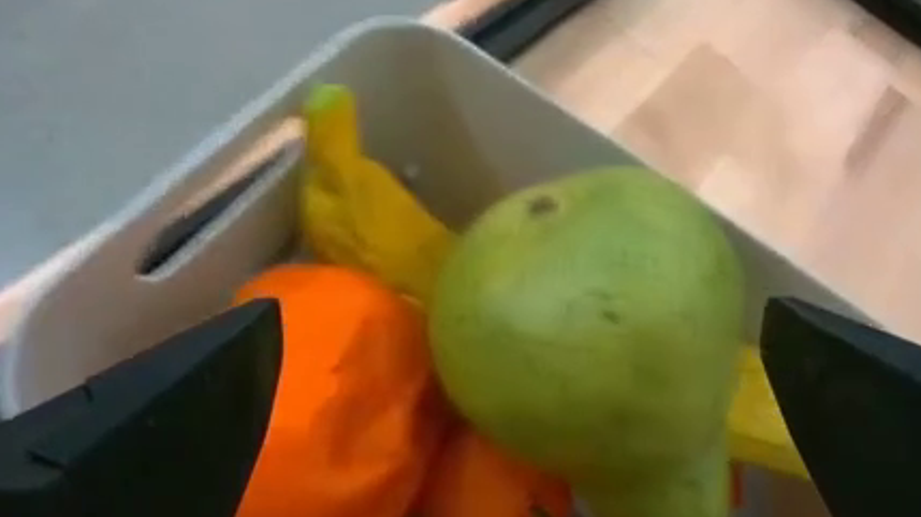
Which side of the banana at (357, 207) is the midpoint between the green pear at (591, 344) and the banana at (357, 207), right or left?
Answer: right
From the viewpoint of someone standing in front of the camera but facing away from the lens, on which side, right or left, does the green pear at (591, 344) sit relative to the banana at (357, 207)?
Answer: right
